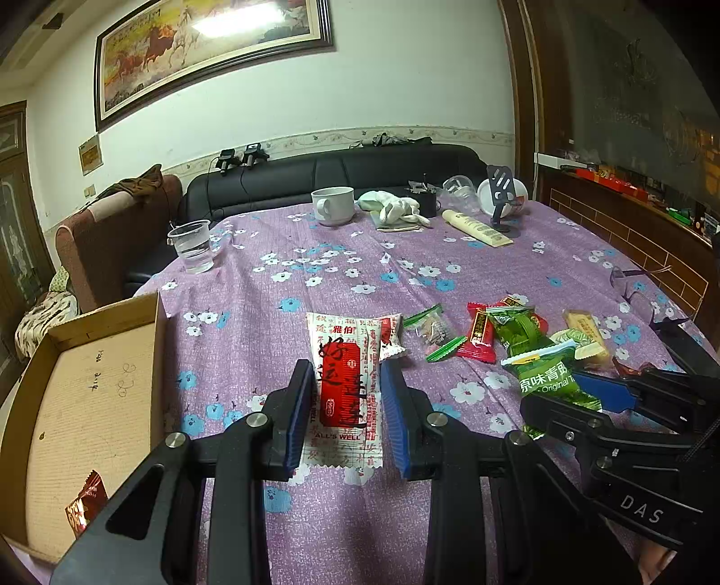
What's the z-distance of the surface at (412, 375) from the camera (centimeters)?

20.9 centimeters

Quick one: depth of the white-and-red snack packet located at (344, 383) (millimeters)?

117 millimeters

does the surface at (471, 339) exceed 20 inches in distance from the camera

no

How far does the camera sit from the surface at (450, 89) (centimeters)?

134.0 centimeters

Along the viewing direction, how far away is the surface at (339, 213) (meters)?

0.522 meters

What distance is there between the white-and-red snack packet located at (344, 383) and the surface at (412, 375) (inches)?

4.3 inches

